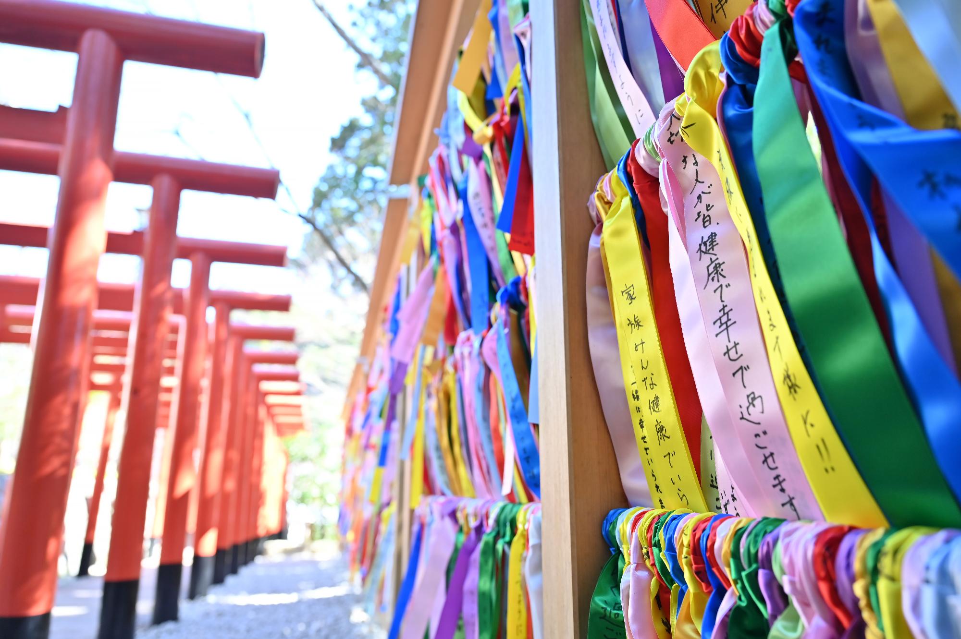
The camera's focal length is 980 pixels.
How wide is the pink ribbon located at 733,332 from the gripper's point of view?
Around 4.0 cm.
